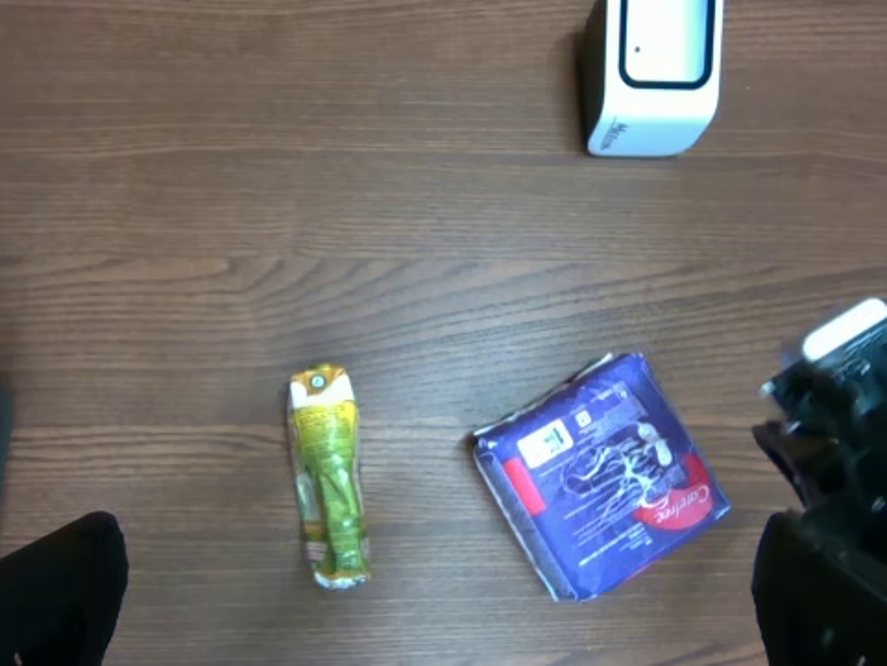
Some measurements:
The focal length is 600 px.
(1) If the purple packet seen at column 597, row 474 stays put and the slim green-yellow packet seen at column 322, row 406 is nudged sideways toward it, is the slim green-yellow packet seen at column 322, row 406 nudged right or left?
Solution: right
(2) A vertical partition drawn in the image halfway between the purple packet seen at column 597, row 474 and the slim green-yellow packet seen at column 322, row 406 splits the picture in two. Which part holds the purple packet seen at column 597, row 474: right or left?
Solution: right
